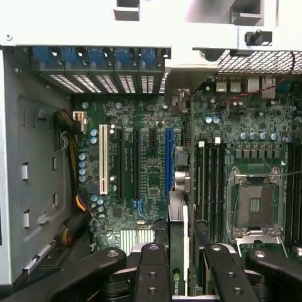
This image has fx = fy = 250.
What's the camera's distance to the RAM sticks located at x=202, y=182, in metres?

0.318

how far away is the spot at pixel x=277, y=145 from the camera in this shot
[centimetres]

32.2

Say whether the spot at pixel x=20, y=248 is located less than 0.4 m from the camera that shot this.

Yes

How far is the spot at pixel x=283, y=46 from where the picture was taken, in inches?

6.6

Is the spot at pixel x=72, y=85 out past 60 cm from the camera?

No

